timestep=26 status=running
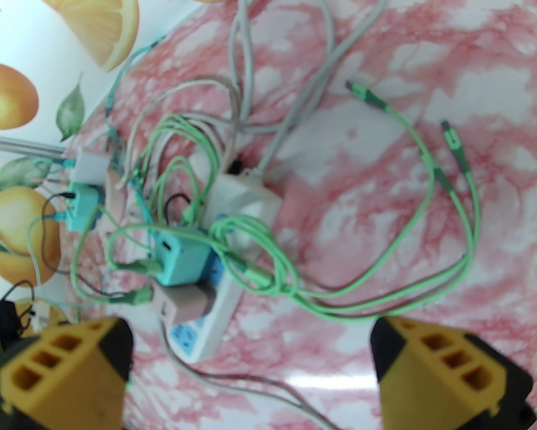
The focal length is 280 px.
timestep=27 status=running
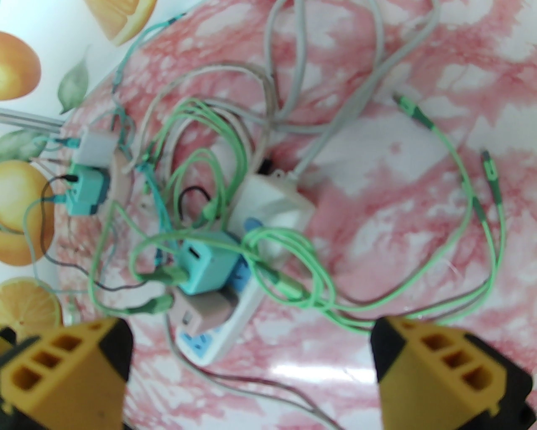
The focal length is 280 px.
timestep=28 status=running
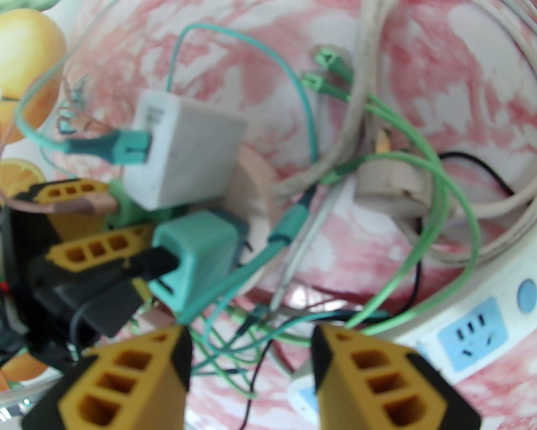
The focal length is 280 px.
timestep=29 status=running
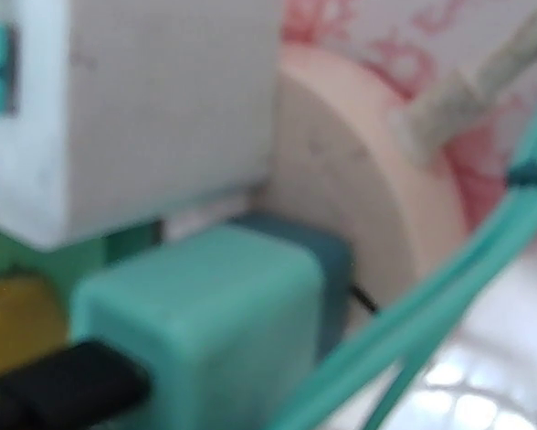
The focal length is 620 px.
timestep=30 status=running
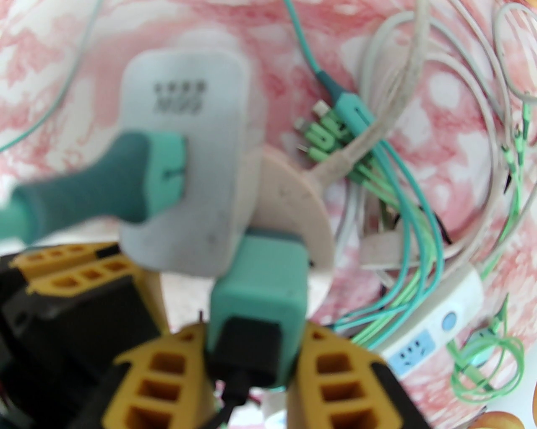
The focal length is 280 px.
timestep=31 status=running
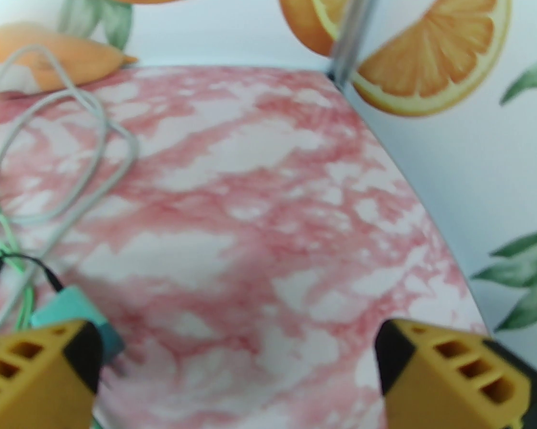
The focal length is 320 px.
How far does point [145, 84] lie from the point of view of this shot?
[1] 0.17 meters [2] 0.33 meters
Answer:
[2]
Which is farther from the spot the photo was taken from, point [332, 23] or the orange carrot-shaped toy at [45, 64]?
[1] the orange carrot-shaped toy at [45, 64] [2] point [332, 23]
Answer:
[2]
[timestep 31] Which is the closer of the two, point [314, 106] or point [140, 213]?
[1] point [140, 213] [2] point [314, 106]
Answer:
[1]
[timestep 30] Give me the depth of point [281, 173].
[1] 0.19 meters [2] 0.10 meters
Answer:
[2]
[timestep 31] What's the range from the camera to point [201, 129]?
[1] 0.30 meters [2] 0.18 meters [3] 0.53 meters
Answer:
[1]
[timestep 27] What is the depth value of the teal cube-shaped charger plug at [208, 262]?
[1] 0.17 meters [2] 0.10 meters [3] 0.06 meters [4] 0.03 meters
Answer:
[1]
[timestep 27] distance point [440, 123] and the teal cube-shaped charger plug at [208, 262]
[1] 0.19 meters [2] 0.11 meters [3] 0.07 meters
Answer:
[1]
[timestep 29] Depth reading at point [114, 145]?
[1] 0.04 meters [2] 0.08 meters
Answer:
[2]
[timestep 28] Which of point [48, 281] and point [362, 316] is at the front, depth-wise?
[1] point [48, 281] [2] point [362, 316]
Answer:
[1]
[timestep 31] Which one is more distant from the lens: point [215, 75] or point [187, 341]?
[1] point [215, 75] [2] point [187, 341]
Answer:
[1]
